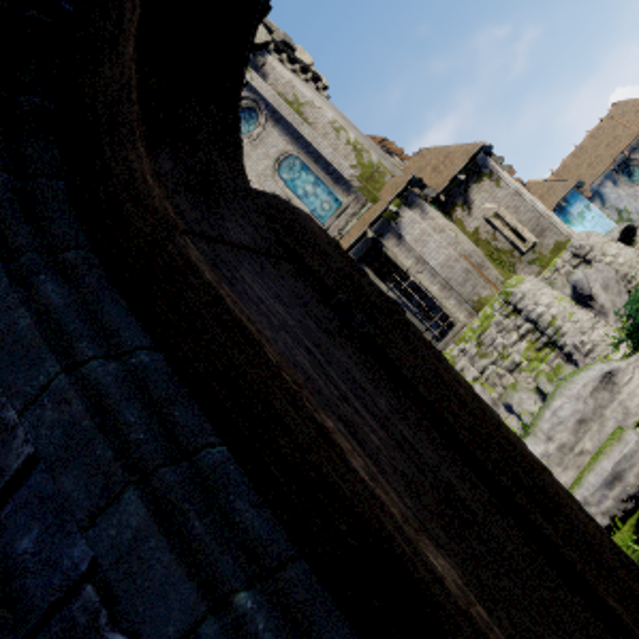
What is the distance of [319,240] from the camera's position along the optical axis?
1580 mm

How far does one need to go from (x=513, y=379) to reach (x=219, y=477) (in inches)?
939

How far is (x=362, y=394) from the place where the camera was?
120 cm

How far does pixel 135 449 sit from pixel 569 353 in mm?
23019

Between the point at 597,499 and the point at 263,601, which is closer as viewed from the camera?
the point at 263,601

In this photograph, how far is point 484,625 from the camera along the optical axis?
2.98 ft

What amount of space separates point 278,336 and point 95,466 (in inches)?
12.6

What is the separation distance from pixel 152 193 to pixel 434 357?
2.09 ft

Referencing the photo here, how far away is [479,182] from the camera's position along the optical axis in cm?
2862

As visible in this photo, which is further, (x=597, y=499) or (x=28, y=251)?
(x=597, y=499)

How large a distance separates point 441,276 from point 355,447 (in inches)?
1000

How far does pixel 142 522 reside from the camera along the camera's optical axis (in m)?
0.91

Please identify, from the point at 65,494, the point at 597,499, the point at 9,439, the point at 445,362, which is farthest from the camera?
the point at 597,499

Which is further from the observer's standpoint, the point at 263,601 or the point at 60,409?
the point at 60,409

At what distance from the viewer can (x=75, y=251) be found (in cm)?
115

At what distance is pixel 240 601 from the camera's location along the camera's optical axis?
0.87 m

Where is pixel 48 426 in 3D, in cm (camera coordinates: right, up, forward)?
(-34, -12, 100)

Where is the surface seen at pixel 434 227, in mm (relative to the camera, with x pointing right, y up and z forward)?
(4594, 3651, 26323)

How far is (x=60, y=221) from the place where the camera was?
3.84 feet

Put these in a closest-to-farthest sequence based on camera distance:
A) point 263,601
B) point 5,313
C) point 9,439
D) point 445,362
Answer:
point 263,601 → point 5,313 → point 9,439 → point 445,362

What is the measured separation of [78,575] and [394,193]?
26558 mm

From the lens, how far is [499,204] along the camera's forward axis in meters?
28.1

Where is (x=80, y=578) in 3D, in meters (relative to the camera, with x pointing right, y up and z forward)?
(-0.32, -0.35, 1.12)
